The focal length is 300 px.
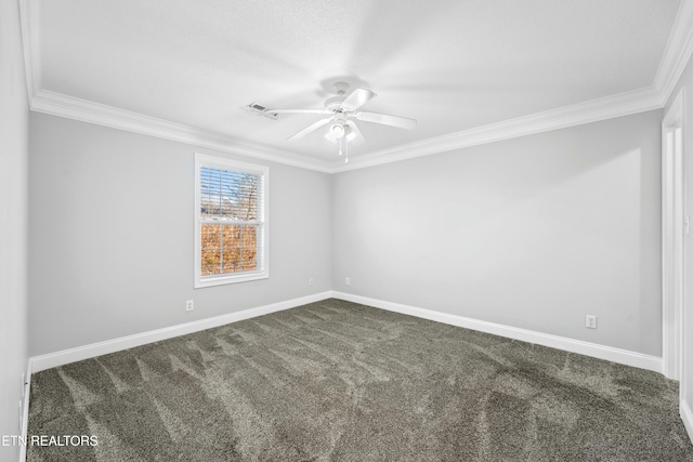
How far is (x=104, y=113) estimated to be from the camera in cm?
302

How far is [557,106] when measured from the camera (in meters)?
3.07

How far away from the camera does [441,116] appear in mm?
3316

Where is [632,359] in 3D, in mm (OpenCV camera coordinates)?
(2638, 1187, 2801)

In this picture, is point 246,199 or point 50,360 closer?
point 50,360

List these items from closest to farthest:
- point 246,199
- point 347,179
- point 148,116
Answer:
point 148,116, point 246,199, point 347,179

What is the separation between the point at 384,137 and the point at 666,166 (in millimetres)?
2751

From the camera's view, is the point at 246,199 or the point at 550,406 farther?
the point at 246,199

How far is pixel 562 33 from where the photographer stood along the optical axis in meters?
1.92

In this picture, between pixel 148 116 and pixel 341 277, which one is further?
pixel 341 277

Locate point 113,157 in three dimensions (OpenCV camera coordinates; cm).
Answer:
(-241, -76, 313)

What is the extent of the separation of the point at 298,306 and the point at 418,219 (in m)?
2.33

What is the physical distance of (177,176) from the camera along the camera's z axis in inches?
142

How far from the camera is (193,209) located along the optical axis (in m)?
3.75

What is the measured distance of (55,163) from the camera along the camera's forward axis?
2.80 meters

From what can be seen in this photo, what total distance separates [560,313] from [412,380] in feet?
6.15

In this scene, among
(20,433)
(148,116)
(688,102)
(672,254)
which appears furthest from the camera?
(148,116)

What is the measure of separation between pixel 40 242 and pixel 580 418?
14.7 ft

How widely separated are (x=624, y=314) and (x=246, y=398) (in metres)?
3.45

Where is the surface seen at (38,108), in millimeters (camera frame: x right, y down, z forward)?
(-2738, -1088, 2703)

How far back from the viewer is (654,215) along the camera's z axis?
8.98 ft

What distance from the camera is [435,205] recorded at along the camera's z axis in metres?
4.22

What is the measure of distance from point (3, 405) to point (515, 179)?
424 centimetres
